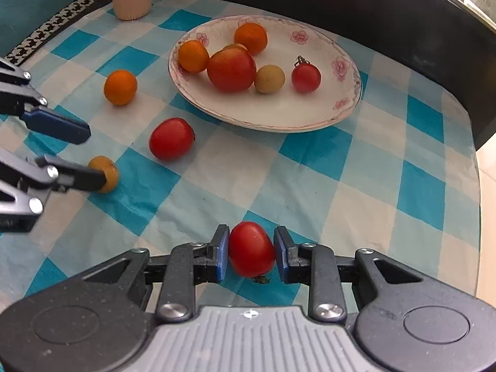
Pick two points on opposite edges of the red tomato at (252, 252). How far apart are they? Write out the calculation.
True size ≈ 3.1 cm
Opposite edges: (252, 221), (252, 279)
Apparent size = 279 - 221 = 58 px
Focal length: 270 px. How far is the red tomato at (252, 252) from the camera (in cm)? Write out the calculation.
Distance from the camera = focal length * true size / apparent size = 270 * 3.1 / 58 = 14.4 cm
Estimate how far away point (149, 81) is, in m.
0.250
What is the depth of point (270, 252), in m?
0.136
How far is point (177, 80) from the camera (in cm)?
20.7
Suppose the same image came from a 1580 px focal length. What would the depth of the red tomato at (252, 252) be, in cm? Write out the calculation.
Distance from the camera = focal length * true size / apparent size = 1580 * 3.1 / 58 = 84.4 cm
